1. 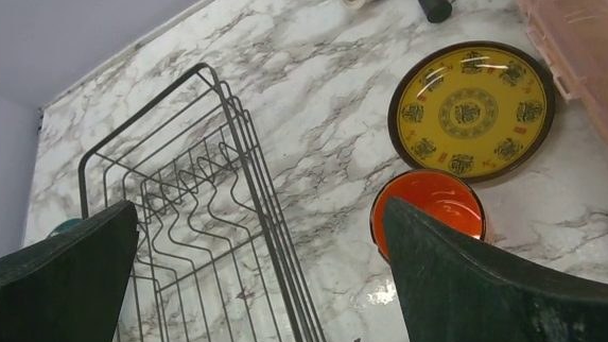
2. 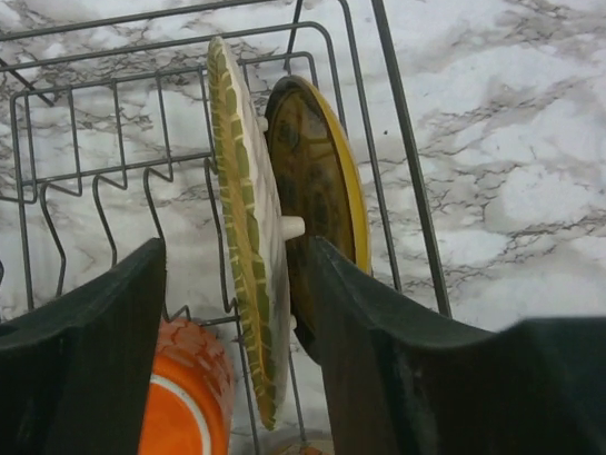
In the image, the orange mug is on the left.
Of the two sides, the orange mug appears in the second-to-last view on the right.
